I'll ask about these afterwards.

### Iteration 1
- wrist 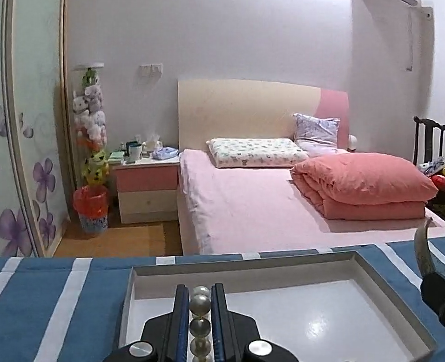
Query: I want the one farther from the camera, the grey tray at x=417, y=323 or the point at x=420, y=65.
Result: the point at x=420, y=65
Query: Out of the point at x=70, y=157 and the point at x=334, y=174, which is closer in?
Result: the point at x=334, y=174

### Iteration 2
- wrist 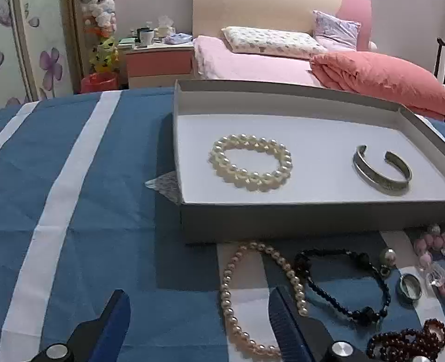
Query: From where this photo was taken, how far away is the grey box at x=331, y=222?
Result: ~0.18 meters
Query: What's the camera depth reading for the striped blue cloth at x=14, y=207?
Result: ~0.19 meters
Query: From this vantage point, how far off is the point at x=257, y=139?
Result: ~0.27 meters

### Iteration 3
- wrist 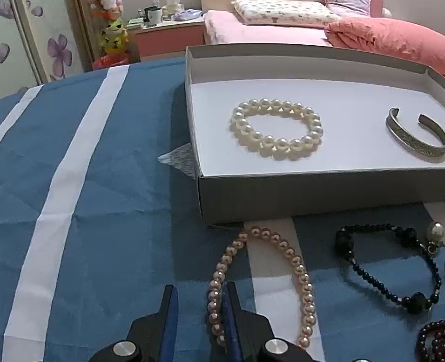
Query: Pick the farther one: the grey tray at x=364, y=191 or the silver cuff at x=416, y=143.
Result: the silver cuff
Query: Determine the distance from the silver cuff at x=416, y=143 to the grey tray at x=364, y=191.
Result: ~0.11 meters
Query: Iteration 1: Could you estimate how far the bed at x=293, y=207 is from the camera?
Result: ~1.36 meters
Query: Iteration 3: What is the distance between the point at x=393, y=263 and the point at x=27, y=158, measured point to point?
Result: ~0.28 meters
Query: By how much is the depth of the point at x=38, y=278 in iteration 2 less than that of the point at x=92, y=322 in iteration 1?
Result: 0.13 meters
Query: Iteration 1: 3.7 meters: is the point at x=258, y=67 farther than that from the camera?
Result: no
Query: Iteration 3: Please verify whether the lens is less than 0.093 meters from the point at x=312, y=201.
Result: no
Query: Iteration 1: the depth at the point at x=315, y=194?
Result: ~1.41 meters
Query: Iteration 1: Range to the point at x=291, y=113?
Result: ~2.26 meters
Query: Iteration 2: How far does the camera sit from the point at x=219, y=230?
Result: ~0.17 meters
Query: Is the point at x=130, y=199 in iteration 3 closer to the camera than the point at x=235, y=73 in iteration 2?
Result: yes
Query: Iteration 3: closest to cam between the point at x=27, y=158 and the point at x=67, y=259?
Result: the point at x=67, y=259
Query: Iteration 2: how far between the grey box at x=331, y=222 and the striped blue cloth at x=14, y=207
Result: ~0.24 meters
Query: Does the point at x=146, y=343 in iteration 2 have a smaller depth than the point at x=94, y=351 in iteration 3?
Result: no
